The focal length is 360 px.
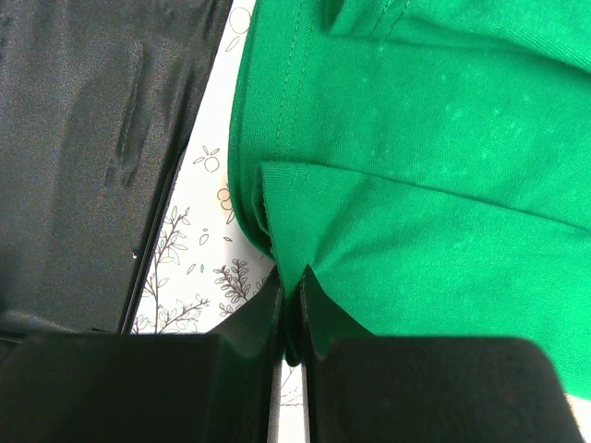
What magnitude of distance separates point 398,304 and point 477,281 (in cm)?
3.9

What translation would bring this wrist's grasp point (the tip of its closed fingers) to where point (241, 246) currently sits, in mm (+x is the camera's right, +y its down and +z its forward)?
(-21, -10, 1)

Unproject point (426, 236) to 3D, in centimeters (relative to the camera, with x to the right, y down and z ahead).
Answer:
(5.4, 0.5, 15.1)

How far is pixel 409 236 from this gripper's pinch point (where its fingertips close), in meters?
0.051

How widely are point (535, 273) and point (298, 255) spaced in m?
0.115

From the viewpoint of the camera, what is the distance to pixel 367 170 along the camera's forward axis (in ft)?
0.475

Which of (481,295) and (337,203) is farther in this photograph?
(481,295)

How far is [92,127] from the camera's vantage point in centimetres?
13.1

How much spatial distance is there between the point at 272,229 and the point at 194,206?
0.034 meters

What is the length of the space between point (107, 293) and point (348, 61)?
134 millimetres

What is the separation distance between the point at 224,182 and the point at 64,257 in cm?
7.1

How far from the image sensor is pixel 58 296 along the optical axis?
0.148 metres

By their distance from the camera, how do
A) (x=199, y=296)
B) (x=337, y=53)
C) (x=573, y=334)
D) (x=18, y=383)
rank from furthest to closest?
(x=573, y=334), (x=199, y=296), (x=337, y=53), (x=18, y=383)

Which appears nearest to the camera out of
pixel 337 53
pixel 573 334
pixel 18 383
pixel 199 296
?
pixel 18 383

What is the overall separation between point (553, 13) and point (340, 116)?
0.282 feet

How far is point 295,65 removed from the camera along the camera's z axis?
133 mm

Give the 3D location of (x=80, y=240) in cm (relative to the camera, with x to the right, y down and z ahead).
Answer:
(-8.5, 0.6, 14.2)

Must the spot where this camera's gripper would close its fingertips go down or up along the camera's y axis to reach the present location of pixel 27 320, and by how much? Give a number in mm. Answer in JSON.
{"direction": "down", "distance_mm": 21}

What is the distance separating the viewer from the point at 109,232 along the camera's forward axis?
143 mm

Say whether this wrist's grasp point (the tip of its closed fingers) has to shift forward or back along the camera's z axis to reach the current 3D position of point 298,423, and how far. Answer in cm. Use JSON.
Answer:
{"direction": "forward", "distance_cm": 3.1}

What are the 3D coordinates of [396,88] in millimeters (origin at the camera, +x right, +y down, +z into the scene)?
(39, -53, 139)

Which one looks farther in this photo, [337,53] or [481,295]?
[481,295]

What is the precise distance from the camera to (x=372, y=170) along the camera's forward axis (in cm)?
14.5

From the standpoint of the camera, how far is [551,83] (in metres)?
0.145

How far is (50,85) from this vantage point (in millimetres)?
125

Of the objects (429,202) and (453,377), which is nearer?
(453,377)

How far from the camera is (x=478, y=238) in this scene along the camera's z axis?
0.155 m
